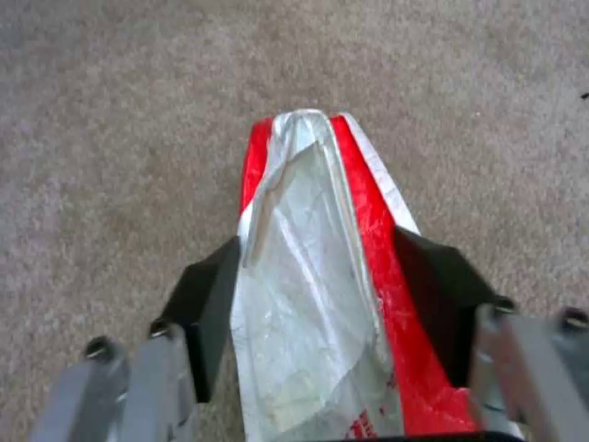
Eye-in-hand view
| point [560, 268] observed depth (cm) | 16.0 |
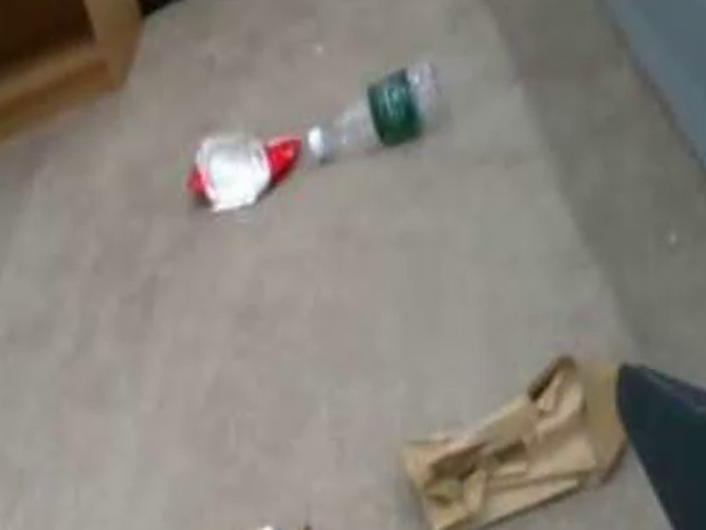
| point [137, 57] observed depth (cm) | 174.0 |
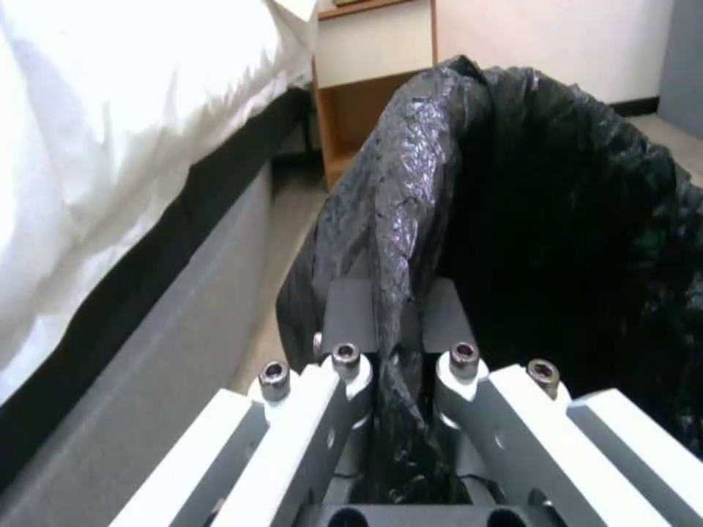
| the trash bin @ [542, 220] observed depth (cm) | 19.6 |
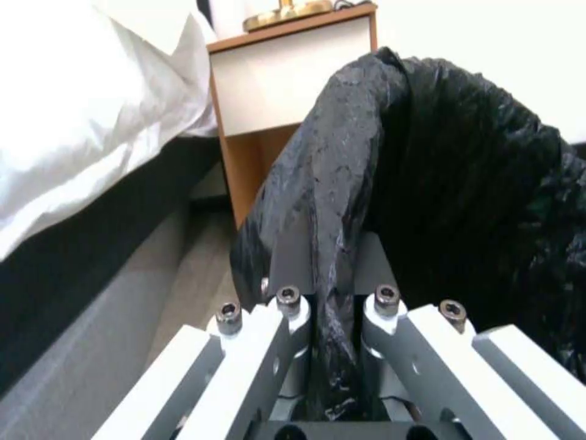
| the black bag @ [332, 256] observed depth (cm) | 9.9 |
